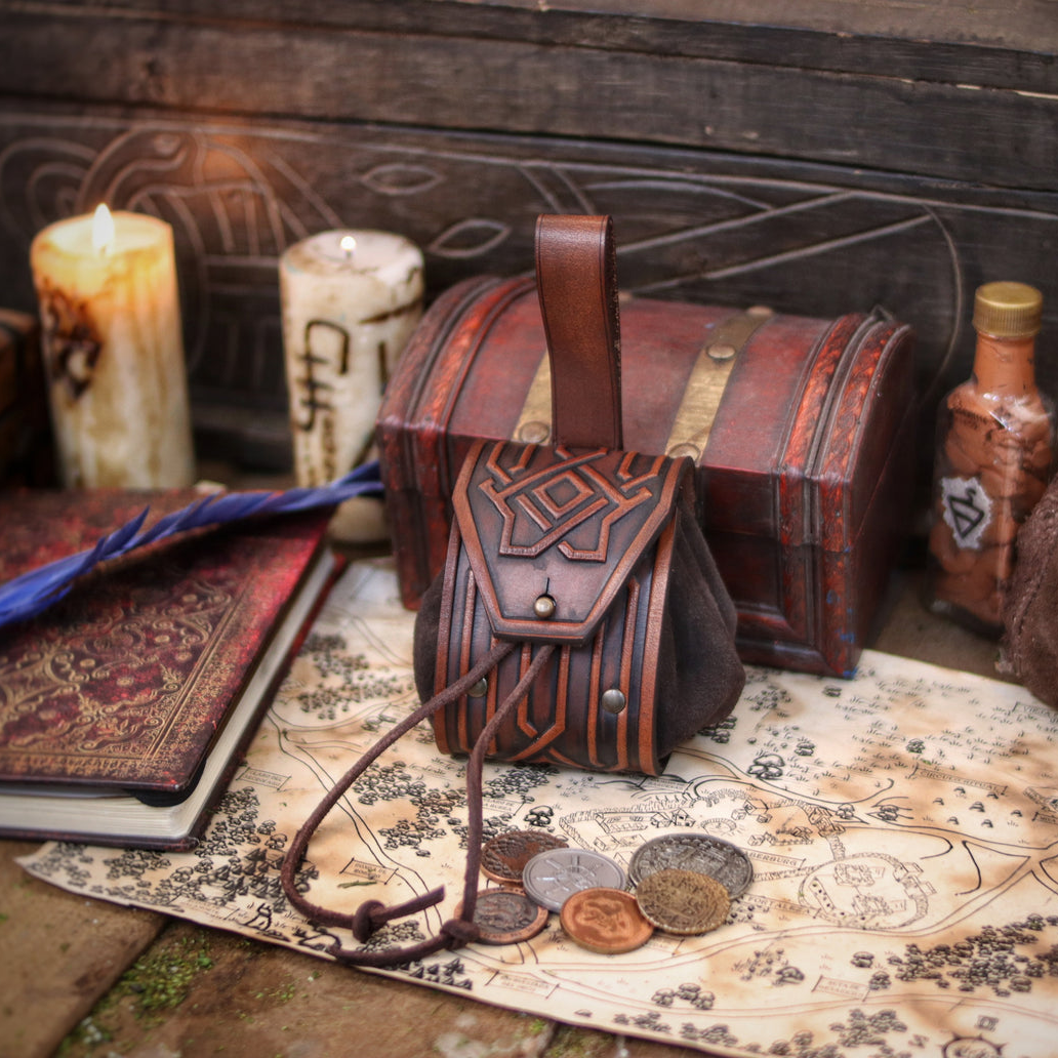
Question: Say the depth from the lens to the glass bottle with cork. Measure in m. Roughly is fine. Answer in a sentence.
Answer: I'd say 0.78 m.

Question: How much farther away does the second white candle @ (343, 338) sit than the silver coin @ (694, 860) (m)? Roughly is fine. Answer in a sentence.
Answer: It's 0.14 m deeper.

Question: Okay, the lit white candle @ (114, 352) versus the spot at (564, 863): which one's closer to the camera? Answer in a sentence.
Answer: The spot at (564, 863) is nearer the lens.

